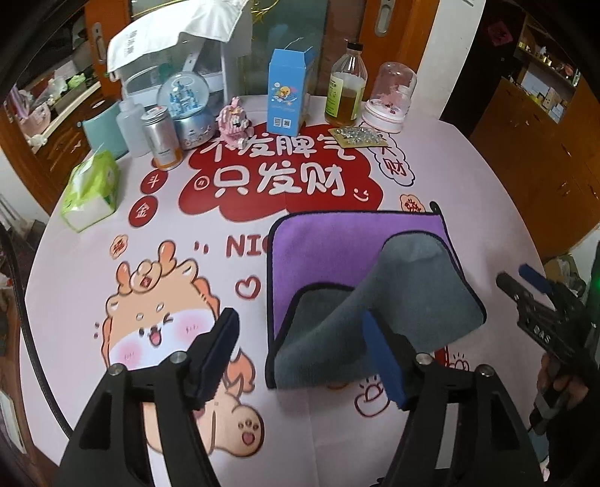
Please identify which of the pink printed cloth @ (112, 300) and the pink dome @ (389, 97) is nearest the camera.
Answer:
Going with the pink printed cloth.
What's the distance to the spot at (472, 135) from the camera position?
Answer:
It's roughly 153.2 centimeters from the lens.
Judging by depth only, is the blister card @ (356, 137) nearer to the viewer than the snow globe @ (187, 101)? (Y/N)
Answer:
N
Estimate how far the blister card @ (356, 137) lies from the spot at (472, 135) in the physical scene.
Answer:
roughly 212.8 centimeters
Straight-line distance, the snow globe @ (187, 101) to the blue carton @ (288, 94)?
Answer:
The distance is about 18.3 centimeters.
Camera-to-blue carton @ (288, 94) range?
Answer:
It's roughly 32.9 centimeters from the lens.
camera to the spot at (297, 302) longer than camera to the metal can @ (161, 139)? (Y/N)
Answer:
N
